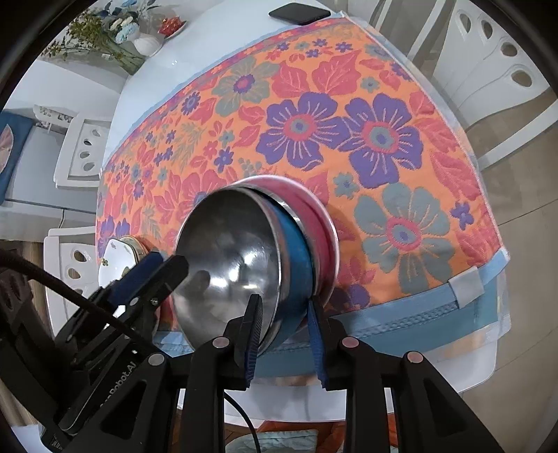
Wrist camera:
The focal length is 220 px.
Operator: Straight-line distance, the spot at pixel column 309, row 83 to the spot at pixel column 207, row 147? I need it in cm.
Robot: 17.4 cm
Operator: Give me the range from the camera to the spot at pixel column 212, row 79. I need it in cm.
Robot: 29.6 cm
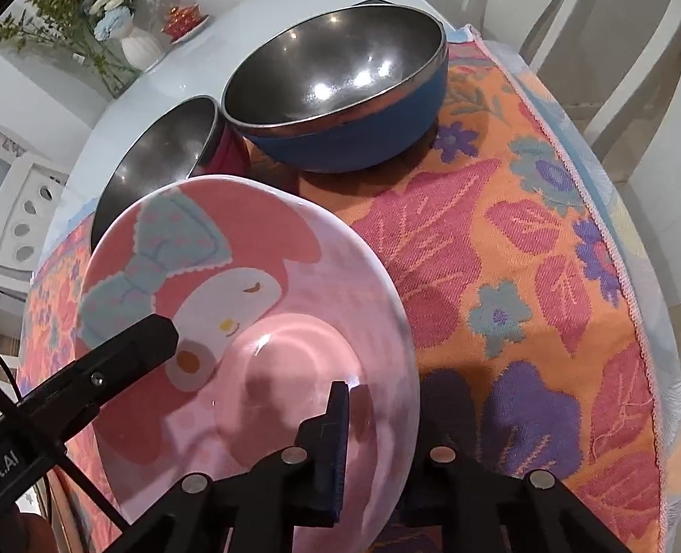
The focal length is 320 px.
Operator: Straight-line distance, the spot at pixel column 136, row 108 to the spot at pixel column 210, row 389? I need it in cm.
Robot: 58.6 cm
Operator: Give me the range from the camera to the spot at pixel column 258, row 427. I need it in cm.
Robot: 14.0 cm
